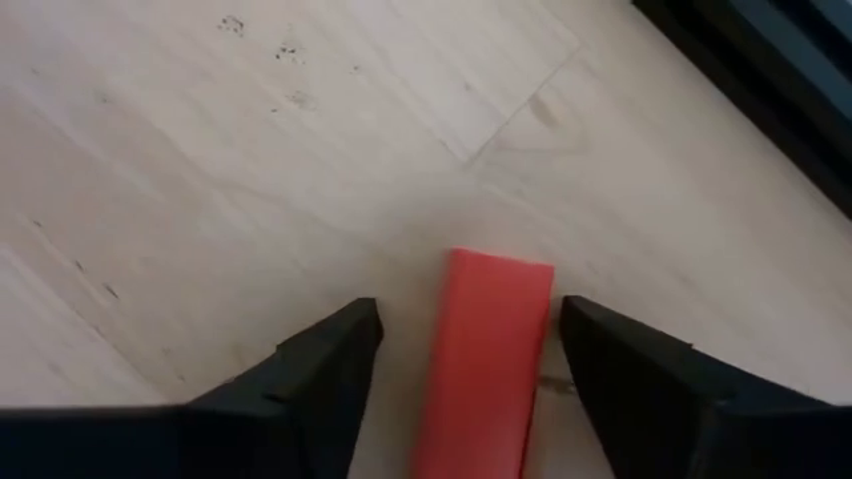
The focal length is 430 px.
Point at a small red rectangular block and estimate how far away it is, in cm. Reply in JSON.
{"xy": [495, 300], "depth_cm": 9.3}
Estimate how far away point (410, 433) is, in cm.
10.5
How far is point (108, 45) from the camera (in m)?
0.10
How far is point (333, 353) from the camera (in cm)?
7.4
